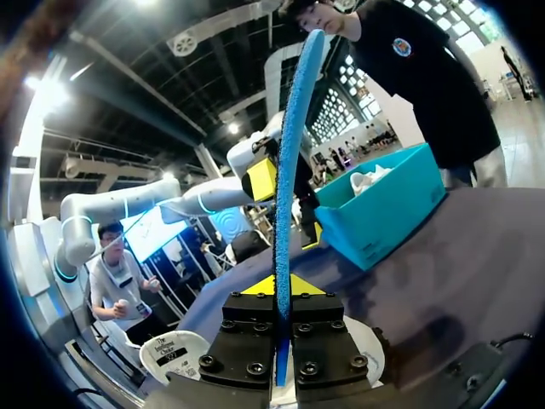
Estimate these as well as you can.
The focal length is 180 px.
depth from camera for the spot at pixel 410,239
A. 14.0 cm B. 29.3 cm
B

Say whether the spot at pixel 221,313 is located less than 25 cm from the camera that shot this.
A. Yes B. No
B

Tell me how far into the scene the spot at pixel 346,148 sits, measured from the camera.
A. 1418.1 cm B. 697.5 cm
B

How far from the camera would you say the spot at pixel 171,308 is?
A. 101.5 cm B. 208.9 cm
B

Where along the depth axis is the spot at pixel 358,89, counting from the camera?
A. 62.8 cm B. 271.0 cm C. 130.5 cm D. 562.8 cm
D

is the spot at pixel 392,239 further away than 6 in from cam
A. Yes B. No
A

